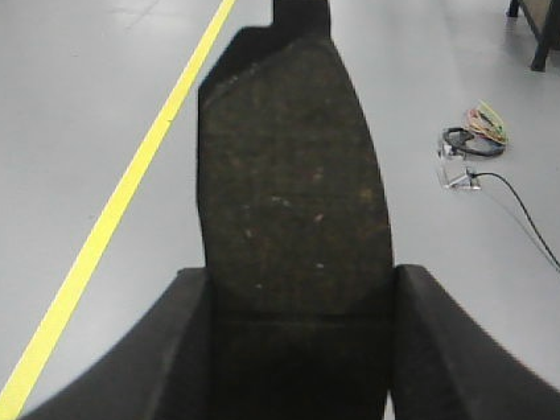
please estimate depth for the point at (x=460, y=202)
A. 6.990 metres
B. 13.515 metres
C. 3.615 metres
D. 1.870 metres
D
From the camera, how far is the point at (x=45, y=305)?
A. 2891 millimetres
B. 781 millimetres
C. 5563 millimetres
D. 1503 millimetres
D
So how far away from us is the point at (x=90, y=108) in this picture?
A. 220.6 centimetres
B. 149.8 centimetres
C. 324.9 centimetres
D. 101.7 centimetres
A
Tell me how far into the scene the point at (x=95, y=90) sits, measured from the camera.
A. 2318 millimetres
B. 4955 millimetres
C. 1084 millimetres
A
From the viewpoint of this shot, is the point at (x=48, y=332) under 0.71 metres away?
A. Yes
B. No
B
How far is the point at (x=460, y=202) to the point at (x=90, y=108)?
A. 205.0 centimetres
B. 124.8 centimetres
B
